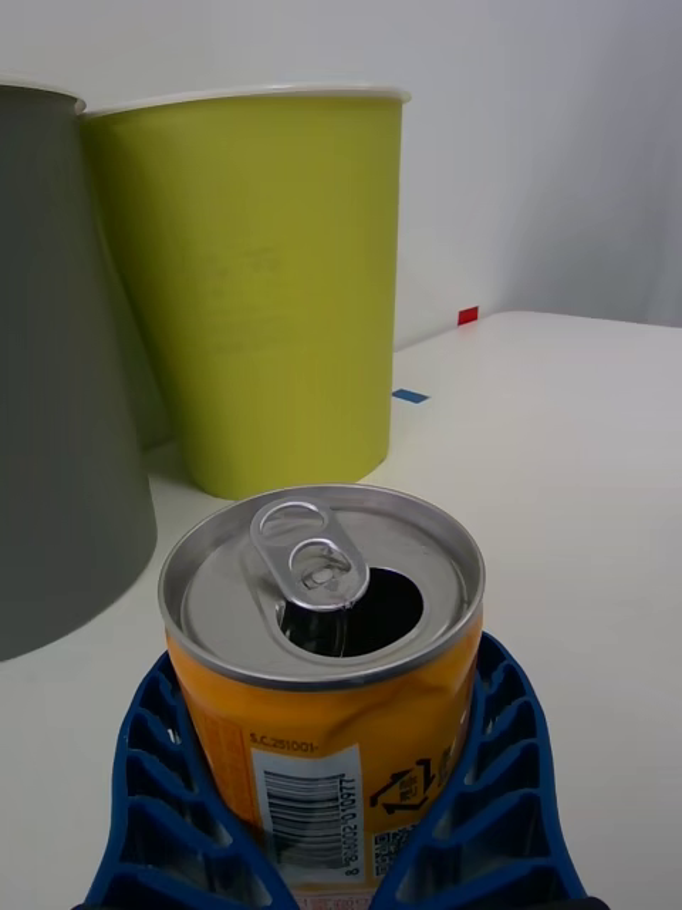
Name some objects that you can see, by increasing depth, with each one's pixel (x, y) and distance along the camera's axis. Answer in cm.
gray trash bin: [77, 519]; 26.3 cm
yellow-green trash bin: [252, 233]; 28.4 cm
blue tape piece: [409, 395]; 52.1 cm
red tape piece: [471, 314]; 71.9 cm

